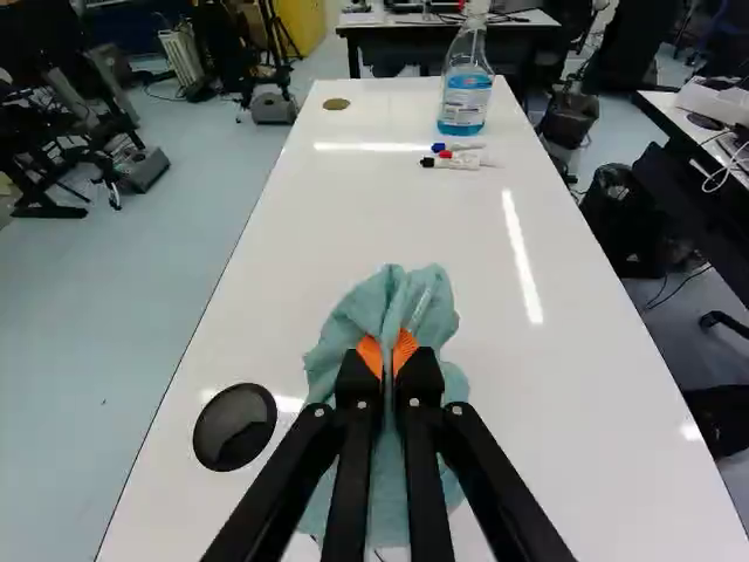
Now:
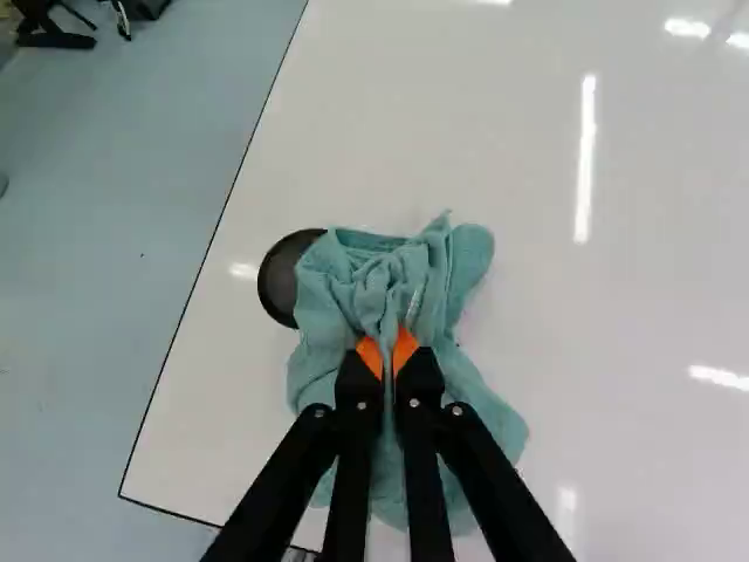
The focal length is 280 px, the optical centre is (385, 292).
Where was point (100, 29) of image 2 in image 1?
[92, 202]
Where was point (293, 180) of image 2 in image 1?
[229, 348]
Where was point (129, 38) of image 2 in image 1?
[119, 208]
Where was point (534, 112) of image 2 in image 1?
hidden
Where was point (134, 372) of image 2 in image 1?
[84, 537]
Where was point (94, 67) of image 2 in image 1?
[85, 233]
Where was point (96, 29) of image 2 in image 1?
[89, 202]
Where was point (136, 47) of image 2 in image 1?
[125, 216]
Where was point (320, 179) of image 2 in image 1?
[249, 344]
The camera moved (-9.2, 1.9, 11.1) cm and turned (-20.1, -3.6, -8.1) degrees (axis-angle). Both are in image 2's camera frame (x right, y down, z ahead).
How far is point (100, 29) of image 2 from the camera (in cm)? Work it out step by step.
Same point in image 1: (92, 202)
Lens distortion: too large to triangulate
Depth ~ 148.4 cm
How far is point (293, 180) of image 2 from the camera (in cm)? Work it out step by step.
Same point in image 1: (229, 348)
Lens distortion: small
With the camera's turn undone = (229, 348) rotated by (20.1, 3.6, 8.1) degrees = (251, 228)
Disparity in y = 228 - 180 = 48 px
Pixels from centre = 228 - 292 = -64 px
Depth = (focal length * move down - pixels from centre * move ahead) / disparity = (280 * 1.9 - (-64) * 11.1) / 48 = (532 - (-710.4)) / 48 = 1242.4 / 48 = 25.9 cm
